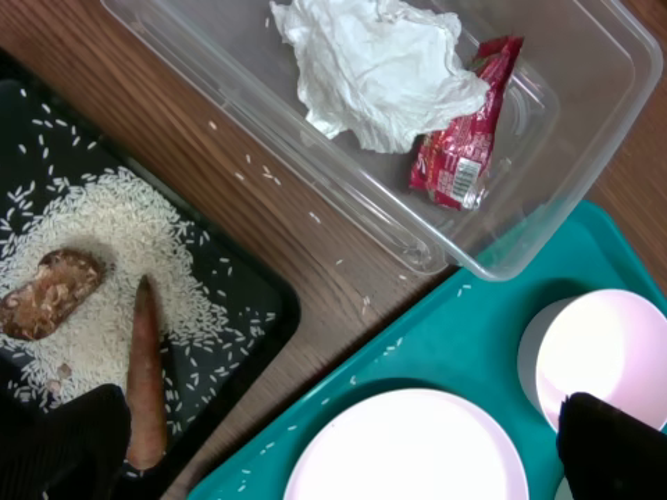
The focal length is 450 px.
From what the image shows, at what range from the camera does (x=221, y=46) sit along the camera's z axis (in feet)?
1.075

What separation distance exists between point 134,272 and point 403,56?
23.7 cm

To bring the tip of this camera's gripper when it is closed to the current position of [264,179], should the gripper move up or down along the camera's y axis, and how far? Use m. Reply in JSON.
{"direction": "up", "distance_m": 0.085}

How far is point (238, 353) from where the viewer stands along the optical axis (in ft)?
1.066

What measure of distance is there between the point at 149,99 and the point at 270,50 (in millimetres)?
93

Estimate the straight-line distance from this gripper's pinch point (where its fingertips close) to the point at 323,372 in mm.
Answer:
249

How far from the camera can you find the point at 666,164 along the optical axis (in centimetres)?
38.9

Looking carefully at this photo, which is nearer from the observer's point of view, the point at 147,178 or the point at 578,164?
the point at 578,164

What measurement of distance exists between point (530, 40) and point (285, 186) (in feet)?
0.698

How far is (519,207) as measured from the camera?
343 mm

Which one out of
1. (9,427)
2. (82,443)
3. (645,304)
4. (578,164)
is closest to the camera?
(82,443)

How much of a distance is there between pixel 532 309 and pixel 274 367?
21.1cm

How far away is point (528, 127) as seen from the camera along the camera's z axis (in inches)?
14.21

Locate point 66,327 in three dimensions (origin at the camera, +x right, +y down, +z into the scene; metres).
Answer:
(-0.180, 0.052, 0.306)

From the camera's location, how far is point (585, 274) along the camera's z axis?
14.56 inches

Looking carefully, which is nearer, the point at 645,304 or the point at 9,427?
the point at 9,427

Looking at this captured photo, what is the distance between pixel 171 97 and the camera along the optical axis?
1.060 ft

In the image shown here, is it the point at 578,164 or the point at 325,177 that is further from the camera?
the point at 325,177

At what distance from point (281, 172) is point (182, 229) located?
0.266ft

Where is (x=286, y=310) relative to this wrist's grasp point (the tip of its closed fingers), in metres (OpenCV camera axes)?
(-0.036, 0.010, 0.235)

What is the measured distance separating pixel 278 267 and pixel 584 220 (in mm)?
253

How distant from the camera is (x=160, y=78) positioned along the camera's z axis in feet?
1.057

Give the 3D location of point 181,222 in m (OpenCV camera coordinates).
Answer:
(-0.106, -0.019, 0.320)

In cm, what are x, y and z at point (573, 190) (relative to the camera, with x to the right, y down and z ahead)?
(13.9, -3.4, 25.7)

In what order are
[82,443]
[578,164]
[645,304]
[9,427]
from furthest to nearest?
[645,304], [9,427], [578,164], [82,443]

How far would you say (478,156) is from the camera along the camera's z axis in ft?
1.091

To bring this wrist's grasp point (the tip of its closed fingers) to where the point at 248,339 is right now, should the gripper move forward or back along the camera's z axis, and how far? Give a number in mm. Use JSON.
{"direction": "forward", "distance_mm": 231}
